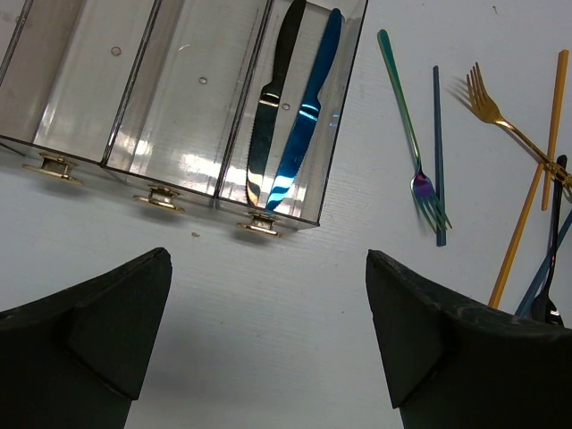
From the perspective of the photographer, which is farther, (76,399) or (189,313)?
(189,313)

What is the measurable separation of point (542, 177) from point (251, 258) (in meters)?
0.329

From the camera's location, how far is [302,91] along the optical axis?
33.5 centimetres

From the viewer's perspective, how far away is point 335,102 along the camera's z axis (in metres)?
0.341

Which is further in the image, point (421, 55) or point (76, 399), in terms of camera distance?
point (421, 55)

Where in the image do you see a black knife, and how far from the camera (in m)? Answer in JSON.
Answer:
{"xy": [279, 80], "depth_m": 0.329}

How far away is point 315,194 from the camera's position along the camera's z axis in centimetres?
32.9

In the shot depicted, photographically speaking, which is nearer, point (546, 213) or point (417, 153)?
point (417, 153)

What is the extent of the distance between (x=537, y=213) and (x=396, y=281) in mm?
361

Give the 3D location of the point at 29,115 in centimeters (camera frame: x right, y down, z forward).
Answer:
(-20.4, -8.3, 28.2)

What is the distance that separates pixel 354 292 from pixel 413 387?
0.779 ft

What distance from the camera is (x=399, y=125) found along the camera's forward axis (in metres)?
0.352

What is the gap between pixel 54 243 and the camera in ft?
0.931

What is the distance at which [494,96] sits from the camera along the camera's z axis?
1.238ft

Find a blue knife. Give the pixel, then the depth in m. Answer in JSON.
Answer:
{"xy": [308, 107], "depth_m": 0.332}

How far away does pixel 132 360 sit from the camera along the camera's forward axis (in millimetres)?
113

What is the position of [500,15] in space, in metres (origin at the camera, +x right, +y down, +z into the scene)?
(0.247, -0.226, 0.388)

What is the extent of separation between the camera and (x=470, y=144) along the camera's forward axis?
366 millimetres

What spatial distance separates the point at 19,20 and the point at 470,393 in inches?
15.54
